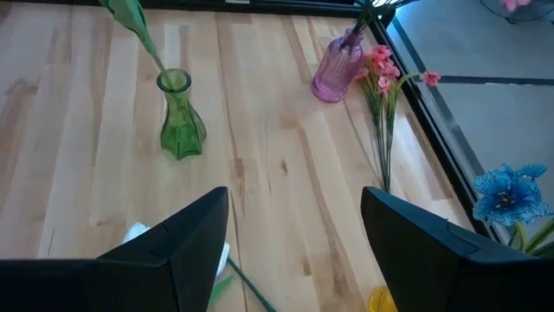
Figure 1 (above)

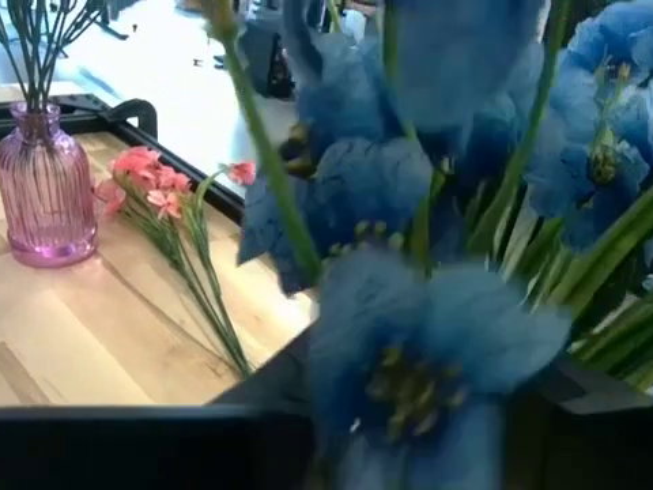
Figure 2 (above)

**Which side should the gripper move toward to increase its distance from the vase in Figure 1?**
right

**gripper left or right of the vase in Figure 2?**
right

